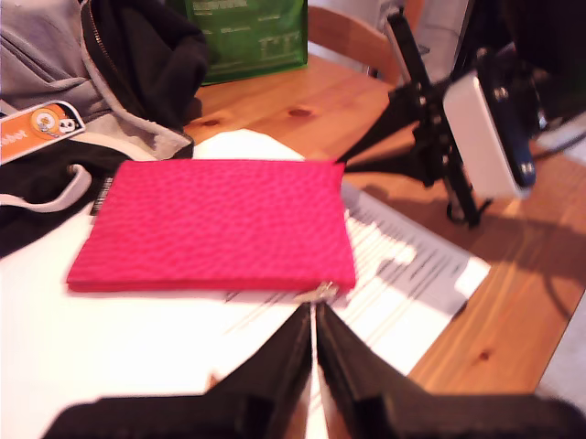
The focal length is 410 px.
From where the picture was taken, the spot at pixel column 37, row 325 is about 27.1 centimeters away.
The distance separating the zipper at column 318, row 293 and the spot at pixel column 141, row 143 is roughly 25.6 centimeters.
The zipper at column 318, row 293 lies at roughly 29.2 centimeters from the camera.
